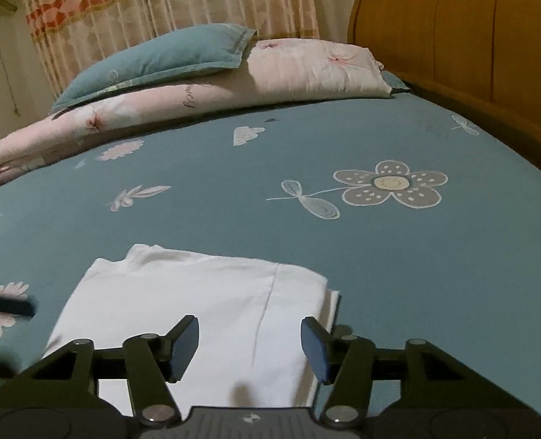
Point to a pink floral quilt.

295,69

Let me know the depth of the garment at 195,303.

244 mm.

